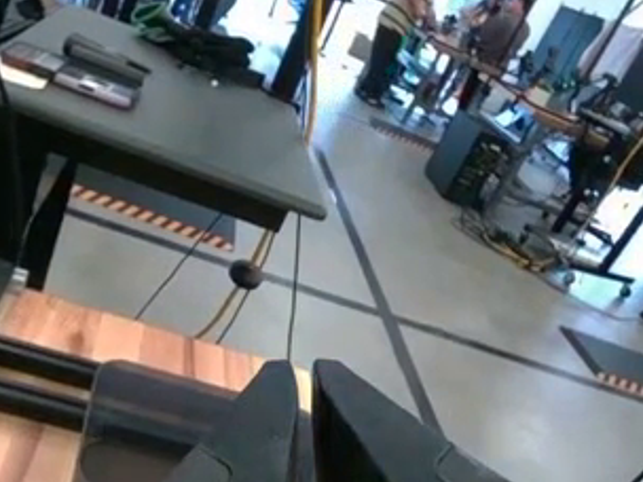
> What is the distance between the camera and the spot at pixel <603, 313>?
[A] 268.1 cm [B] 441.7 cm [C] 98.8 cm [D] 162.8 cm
B
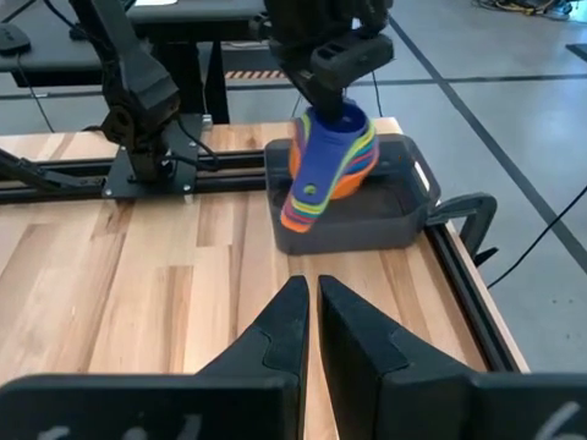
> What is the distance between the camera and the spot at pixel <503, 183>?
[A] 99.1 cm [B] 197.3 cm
B
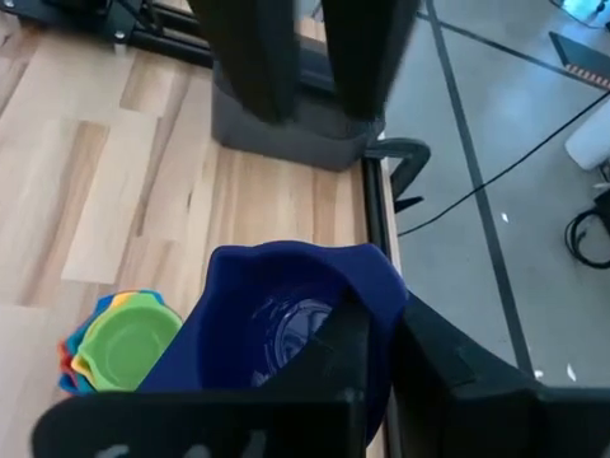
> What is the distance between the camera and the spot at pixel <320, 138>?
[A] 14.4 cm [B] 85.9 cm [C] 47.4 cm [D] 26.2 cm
C
